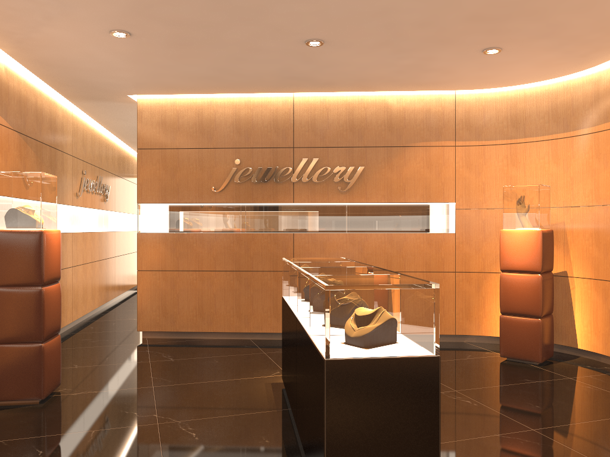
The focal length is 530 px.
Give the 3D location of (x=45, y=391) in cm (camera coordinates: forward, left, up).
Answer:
(456, 224, -141)

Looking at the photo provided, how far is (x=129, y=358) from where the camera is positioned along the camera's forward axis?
6130 millimetres

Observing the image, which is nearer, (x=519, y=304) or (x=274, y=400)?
(x=274, y=400)

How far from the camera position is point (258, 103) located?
281 inches

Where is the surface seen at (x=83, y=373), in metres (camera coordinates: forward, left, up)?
(5.48, 2.29, -1.51)

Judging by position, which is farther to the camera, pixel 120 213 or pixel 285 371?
pixel 120 213

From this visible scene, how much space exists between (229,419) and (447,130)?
4.68 metres

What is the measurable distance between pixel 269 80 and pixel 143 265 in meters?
3.02

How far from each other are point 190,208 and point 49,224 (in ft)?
8.39

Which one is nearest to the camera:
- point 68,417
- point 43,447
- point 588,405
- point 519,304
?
point 43,447

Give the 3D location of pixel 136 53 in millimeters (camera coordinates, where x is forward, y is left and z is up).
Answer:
(5421, 1733, 1800)

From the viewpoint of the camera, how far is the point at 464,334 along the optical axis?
6.96 metres

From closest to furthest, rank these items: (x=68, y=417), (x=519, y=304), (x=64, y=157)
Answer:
(x=68, y=417) → (x=519, y=304) → (x=64, y=157)

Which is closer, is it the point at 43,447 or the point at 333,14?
the point at 43,447

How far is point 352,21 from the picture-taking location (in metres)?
4.58

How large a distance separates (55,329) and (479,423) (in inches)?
147

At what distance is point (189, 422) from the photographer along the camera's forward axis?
13.5 ft

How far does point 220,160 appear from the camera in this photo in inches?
282

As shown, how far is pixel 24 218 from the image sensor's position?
4544 mm

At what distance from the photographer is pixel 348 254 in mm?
7053

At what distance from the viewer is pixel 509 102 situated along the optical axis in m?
6.79

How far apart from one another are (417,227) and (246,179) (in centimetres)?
236

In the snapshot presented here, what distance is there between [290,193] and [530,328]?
3.37 metres
